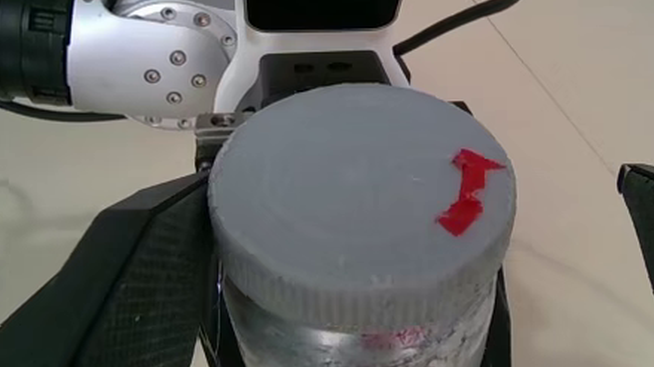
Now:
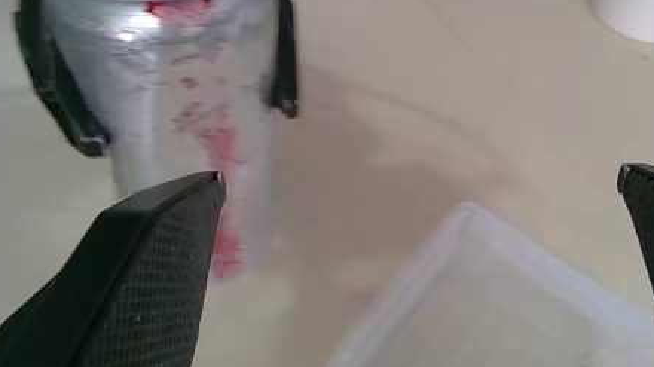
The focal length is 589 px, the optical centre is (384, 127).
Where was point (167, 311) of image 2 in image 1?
on the gripper
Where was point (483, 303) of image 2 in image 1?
out of view
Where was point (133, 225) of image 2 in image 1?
on the gripper
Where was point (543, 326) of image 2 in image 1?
out of view
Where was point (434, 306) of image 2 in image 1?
out of view
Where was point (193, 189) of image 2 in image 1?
on the gripper
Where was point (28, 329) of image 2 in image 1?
on the gripper
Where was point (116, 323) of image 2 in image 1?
on the gripper
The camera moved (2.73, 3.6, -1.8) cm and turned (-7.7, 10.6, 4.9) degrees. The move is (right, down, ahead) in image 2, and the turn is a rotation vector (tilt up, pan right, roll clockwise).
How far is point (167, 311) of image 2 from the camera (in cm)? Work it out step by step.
Same point in image 1: it moves with the camera, so can't triangulate
Depth ≈ 7.6 cm
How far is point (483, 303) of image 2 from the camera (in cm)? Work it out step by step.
Same point in image 1: out of view, so can't triangulate
Depth ≈ 29.0 cm
